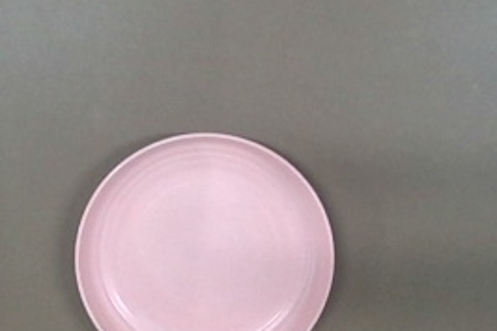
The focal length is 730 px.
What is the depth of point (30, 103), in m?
0.562
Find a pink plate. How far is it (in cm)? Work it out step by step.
Pixel: (204, 257)
Opposite edges: (75, 258), (333, 258)
Span in pixels = 333 - 75 = 258 px
Real span ≈ 20.1 cm
Depth = focal length * real span / span in pixels = 730 * 20.1 / 258 = 56.9 cm
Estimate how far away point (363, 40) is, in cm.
56.0
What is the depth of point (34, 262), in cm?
58.2
